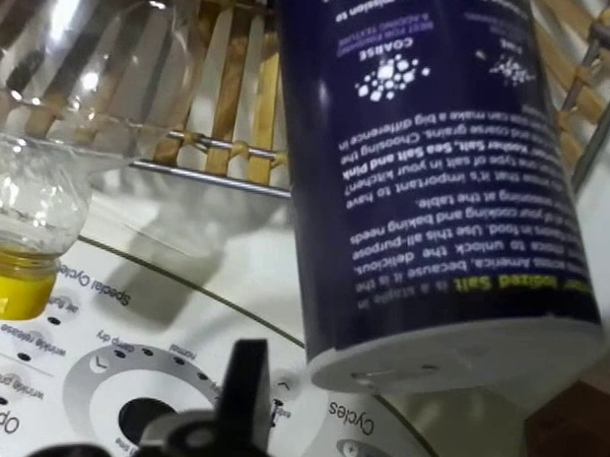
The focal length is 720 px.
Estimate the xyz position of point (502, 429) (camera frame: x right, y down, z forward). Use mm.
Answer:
(130, 133, 464)

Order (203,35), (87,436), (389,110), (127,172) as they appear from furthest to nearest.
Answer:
(127,172) → (87,436) → (203,35) → (389,110)

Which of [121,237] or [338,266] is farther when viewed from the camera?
[121,237]

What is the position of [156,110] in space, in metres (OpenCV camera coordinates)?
(-0.052, -0.041, 0.258)

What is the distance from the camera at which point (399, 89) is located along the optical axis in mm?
190

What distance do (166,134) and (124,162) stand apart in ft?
0.061

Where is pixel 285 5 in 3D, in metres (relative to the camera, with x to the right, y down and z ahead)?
(-0.006, -0.068, 0.227)

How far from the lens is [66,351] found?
0.359m

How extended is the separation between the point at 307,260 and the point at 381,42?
6.2 cm

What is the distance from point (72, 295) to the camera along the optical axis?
368 mm

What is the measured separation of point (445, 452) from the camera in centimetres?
43.8

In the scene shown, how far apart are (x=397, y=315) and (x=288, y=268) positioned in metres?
0.239

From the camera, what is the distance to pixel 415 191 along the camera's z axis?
0.588ft

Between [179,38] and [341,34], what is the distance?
71 mm

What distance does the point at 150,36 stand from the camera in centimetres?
24.3

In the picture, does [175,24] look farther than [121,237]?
No

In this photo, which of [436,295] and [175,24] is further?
[175,24]

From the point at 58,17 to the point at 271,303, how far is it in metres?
0.218

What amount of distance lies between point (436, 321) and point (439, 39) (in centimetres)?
7.7

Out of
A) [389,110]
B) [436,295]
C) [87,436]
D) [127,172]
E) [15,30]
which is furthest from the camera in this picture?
[127,172]

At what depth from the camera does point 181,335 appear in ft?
1.267

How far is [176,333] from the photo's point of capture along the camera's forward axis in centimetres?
38.5

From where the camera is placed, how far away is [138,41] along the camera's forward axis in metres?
0.242
